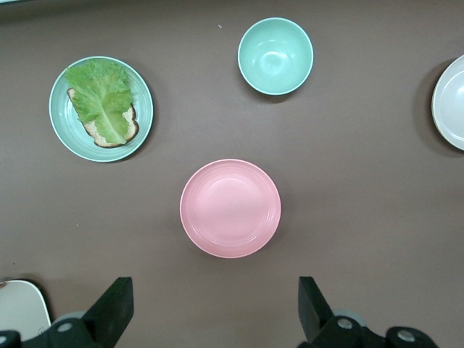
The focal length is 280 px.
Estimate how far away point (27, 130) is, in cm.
56.2
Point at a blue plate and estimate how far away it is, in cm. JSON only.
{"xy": [69, 130], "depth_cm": 54.5}
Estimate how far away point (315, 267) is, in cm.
58.6
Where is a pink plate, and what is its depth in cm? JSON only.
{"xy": [230, 199], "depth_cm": 57.2}
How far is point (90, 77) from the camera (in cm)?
52.1
